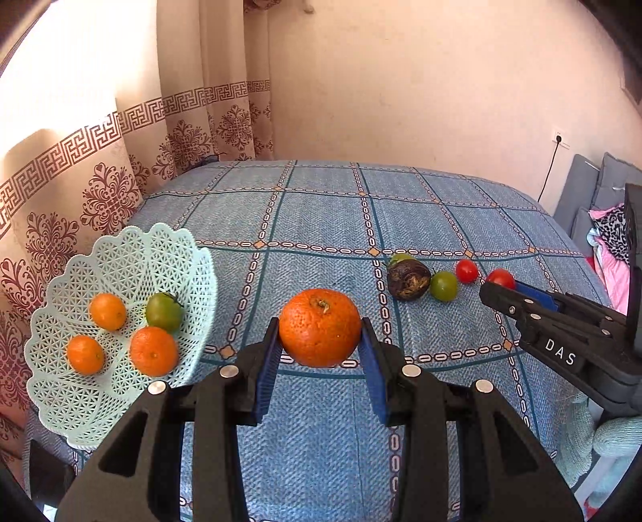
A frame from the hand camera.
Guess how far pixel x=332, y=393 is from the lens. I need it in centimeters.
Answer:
15.9 cm.
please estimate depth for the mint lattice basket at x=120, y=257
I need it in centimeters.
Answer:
20.3 cm.
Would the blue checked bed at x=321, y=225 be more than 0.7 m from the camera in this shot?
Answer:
Nope.
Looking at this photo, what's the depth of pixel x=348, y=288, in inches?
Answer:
9.1 in.
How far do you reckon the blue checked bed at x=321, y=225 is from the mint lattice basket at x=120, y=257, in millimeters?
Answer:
240 mm.
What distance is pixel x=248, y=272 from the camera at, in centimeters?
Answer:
24.0 cm.
